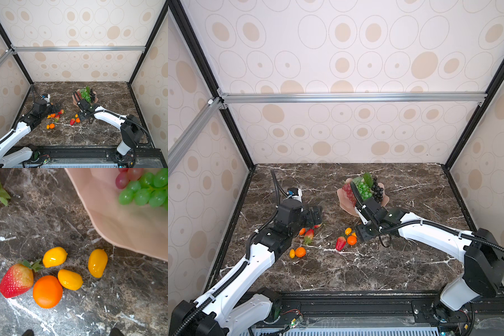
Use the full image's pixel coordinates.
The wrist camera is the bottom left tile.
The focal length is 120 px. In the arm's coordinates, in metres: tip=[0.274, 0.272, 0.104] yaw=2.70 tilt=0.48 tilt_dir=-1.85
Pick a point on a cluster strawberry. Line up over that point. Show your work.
Cluster strawberry: at (17, 281)
Going straight down, the gripper lands at: (75, 302)
Gap right in the image ≈ -0.079 m
Gap up in the image ≈ 0.034 m
Image right, in the arm's axes = (cos(yaw), sin(yaw)) = (cos(2.70), sin(2.70)) = (-0.904, 0.427)
Image up, in the arm's axes = (-sin(yaw), cos(yaw)) = (-0.427, -0.904)
Move = gap right * image right + gap up * image up = -0.079 * (-0.904, 0.427) + 0.034 * (-0.427, -0.904) = (0.057, -0.064) m
Target = tip + move = (0.274, 0.272) + (0.057, -0.064) = (0.331, 0.208) m
Distance to move = sqrt(0.057^2 + (-0.064)^2) = 0.086 m
Lined up to begin with (within 0.02 m)? 0.086 >= 0.02, so no
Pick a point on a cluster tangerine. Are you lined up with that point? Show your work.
Cluster tangerine: at (47, 292)
Going straight down, the gripper lands at: (75, 302)
Gap right in the image ≈ -0.038 m
Gap up in the image ≈ 0.021 m
Image right, in the arm's axes = (cos(yaw), sin(yaw)) = (cos(2.70), sin(2.70)) = (-0.904, 0.427)
Image up, in the arm's axes = (-sin(yaw), cos(yaw)) = (-0.427, -0.904)
Move = gap right * image right + gap up * image up = -0.038 * (-0.904, 0.427) + 0.021 * (-0.427, -0.904) = (0.025, -0.035) m
Target = tip + move = (0.274, 0.272) + (0.025, -0.035) = (0.299, 0.237) m
Distance to move = sqrt(0.025^2 + (-0.035)^2) = 0.043 m
Lined up (within 0.02 m)? 0.043 >= 0.02, so no
